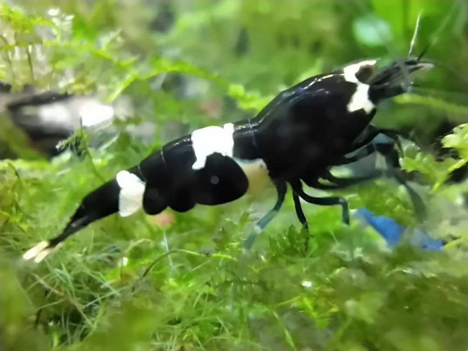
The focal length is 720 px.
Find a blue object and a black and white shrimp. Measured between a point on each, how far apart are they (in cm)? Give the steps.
Blue object: at (398, 231), depth: about 4.1 cm
Black and white shrimp: at (259, 151), depth: about 3.9 cm
Offset in the image plane: about 0.9 cm
Depth offset = 4.1 - 3.9 = 0.2 cm
Straight-line distance = sqrt(offset in the image plane^2 + depth offset^2) = sqrt(0.9^2 + 0.2^2) = 0.9 cm
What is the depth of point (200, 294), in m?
0.040
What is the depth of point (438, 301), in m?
0.037
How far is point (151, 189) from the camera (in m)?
0.040
